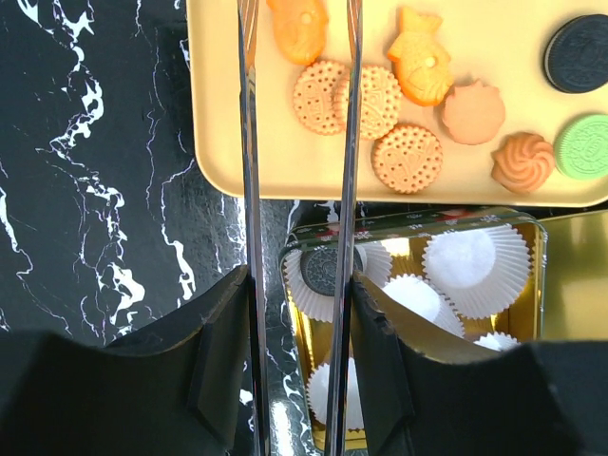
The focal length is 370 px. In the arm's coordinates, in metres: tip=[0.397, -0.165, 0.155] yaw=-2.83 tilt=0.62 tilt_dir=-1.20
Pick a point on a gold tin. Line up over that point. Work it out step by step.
Gold tin: pixel (408, 220)
Where the gripper would land: (310, 211)
Gap right in the picture ≈ 0.070 m
Gap up in the picture ≈ 0.001 m
Picture right, in the arm's axes = (cos(yaw), sin(yaw)) = (cos(-2.83), sin(-2.83)) = (-0.952, -0.307)
Picture up, in the arm's axes = (-sin(yaw), cos(yaw)) = (0.307, -0.952)
Move = gap right × picture right + gap up × picture up = 0.070 × (-0.952, -0.307) + 0.001 × (0.307, -0.952) = (-0.066, -0.022) m
Goal = tip + move = (0.397, -0.165) + (-0.066, -0.022) = (0.331, -0.187) m
Distance to move = √((-0.066)² + (-0.022)²) = 0.070 m
Lined up to begin with (within 0.02 m)? 0.070 ≥ 0.02, so no
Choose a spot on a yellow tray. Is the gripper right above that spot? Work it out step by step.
Yellow tray: pixel (494, 38)
Where the gripper would land: (310, 211)
Gap right in the picture ≈ 0.120 m
Gap up in the picture ≈ 0.122 m
Picture right, in the arm's axes = (cos(yaw), sin(yaw)) = (cos(-2.83), sin(-2.83)) = (-0.952, -0.307)
Picture up, in the arm's axes = (-sin(yaw), cos(yaw)) = (0.307, -0.952)
Move = gap right × picture right + gap up × picture up = 0.120 × (-0.952, -0.307) + 0.122 × (0.307, -0.952) = (-0.077, -0.153) m
Goal = tip + move = (0.397, -0.165) + (-0.077, -0.153) = (0.320, -0.318) m
Distance to move = √((-0.077)² + (-0.153)²) = 0.171 m
Lined up (within 0.02 m)? 0.171 ≥ 0.02, so no
